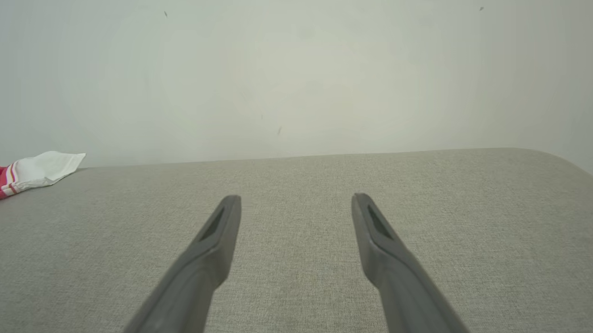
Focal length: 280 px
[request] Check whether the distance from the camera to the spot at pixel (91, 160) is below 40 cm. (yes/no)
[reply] No.
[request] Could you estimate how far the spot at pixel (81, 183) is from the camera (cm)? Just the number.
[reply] 44.6
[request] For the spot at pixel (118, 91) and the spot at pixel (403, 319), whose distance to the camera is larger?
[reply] spot at pixel (118, 91)
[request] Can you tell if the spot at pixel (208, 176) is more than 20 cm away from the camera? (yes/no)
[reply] Yes.
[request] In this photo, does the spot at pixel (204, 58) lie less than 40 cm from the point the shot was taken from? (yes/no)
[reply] No.
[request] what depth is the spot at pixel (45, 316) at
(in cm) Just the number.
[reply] 21.7
